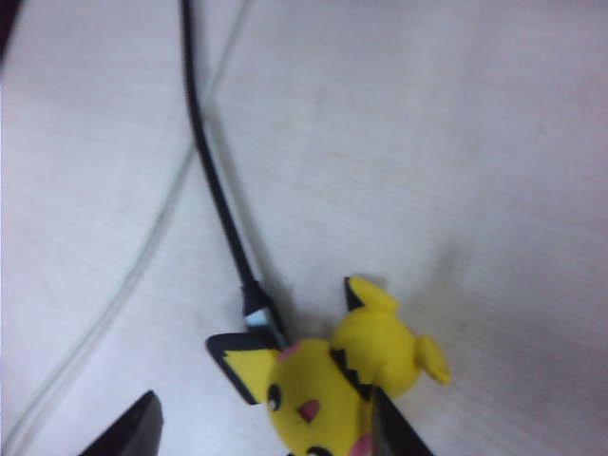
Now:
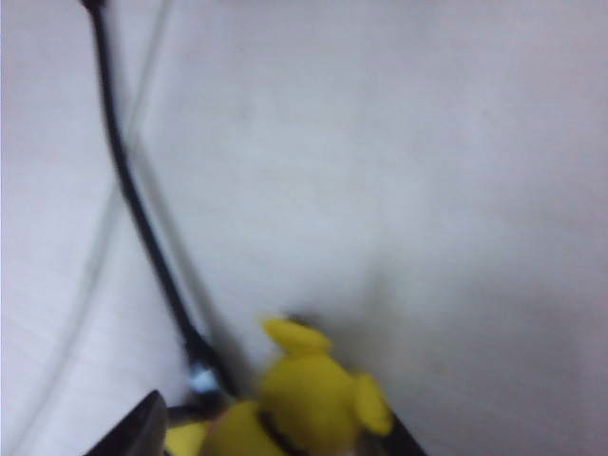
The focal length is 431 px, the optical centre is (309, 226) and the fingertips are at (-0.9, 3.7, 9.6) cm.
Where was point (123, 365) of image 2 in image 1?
[180, 299]
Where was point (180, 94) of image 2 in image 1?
[258, 74]
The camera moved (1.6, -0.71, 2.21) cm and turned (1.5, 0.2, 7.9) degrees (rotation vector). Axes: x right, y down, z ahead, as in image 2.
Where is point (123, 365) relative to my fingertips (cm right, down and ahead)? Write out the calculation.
Same point in image 1: (180, 299)
Lens distortion: small
With the camera's turn undone = (180, 299) rotated by (-1.5, -0.2, -7.9) degrees = (190, 328)
Disparity in x = 190 - 123 = 67 px
Pixels from centre = 190 - 309 = -119 px
Depth = (focal length * move right - pixels from centre * move ahead) / disparity = (431 * 1.6 - (-119) * 2.21) / 67 = (689.6 - (-262.99)) / 67 = 952.59 / 67 = 14.2 cm
Right of the camera = (x - centre x) * depth / focal length = (123 - 309) * 14.2 / 431 = -6.1 cm
Down from the camera = (y - centre y) * depth / focal length = (365 - 226) * 14.2 / 431 = 4.6 cm
From the fingertips = (right, down, depth) - fingertips = (-6.1, 4.6, 14.2) - (-0.9, 3.7, 9.6) = (-5.2, 0.9, 4.6) cm
Is that point where the fingertips would close? no
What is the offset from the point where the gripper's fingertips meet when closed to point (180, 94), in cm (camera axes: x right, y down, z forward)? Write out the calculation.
Same point in image 1: (258, 74)
Lens distortion: small
With the camera's turn undone = (258, 74) rotated by (-1.5, -0.2, -7.9) degrees = (237, 95)
Disparity in x = 237 - 180 = 57 px
Pixels from centre = 237 - 309 = -72 px
Depth = (focal length * move right - pixels from centre * move ahead) / disparity = (431 * 1.6 - (-72) * 2.21) / 57 = (689.6 - (-159.12)) / 57 = 848.72 / 57 = 14.9 cm
Right of the camera = (x - centre x) * depth / focal length = (180 - 309) * 14.9 / 431 = -4.5 cm
Down from the camera = (y - centre y) * depth / focal length = (94 - 226) * 14.9 / 431 = -4.6 cm
From the fingertips = (right, down, depth) - fingertips = (-4.5, -4.6, 14.9) - (-0.9, 3.7, 9.6) = (-3.6, -8.3, 5.3) cm
Is that point where the fingertips would close? no
